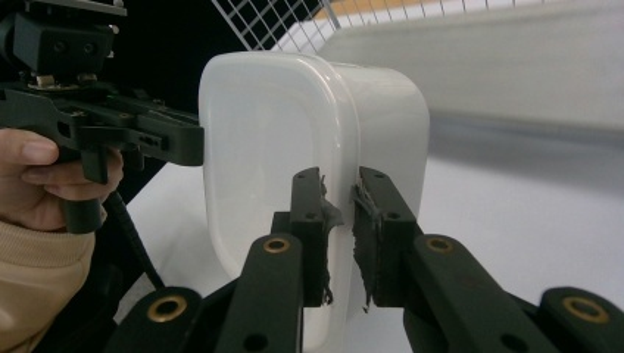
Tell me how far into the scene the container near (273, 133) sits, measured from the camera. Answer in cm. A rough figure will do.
15 cm.

